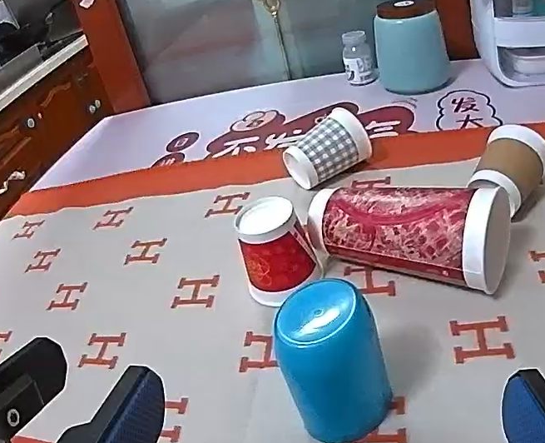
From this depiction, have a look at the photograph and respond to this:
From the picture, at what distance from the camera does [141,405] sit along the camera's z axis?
0.318 ft

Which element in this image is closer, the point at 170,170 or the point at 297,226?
the point at 297,226

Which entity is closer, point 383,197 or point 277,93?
point 383,197

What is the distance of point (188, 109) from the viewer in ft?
3.148

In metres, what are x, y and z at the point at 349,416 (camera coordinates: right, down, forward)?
(0.049, 0.128, 0.315)

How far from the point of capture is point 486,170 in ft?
1.488

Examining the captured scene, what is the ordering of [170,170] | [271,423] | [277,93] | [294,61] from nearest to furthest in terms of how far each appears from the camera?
[271,423]
[170,170]
[277,93]
[294,61]

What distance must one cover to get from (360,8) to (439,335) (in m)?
0.700

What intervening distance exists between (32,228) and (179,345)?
1.370 feet

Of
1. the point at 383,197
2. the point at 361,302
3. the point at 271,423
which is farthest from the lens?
the point at 383,197

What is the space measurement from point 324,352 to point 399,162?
14.64 inches

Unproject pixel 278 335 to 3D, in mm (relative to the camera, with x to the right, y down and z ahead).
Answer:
(3, 68, 301)

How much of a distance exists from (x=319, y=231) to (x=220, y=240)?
0.150 meters

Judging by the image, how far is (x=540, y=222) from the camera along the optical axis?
1.478 ft

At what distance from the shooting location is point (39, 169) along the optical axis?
1843 millimetres

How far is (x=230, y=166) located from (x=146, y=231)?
0.505 ft

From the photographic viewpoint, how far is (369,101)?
0.776 meters

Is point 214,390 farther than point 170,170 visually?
No

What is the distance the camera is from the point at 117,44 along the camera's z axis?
98.1 cm

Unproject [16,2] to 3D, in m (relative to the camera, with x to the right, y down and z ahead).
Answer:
(-1.375, -1.145, 2.277)

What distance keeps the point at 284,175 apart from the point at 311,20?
422 mm

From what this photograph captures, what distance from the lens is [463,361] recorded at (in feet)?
1.167

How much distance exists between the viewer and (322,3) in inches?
35.15
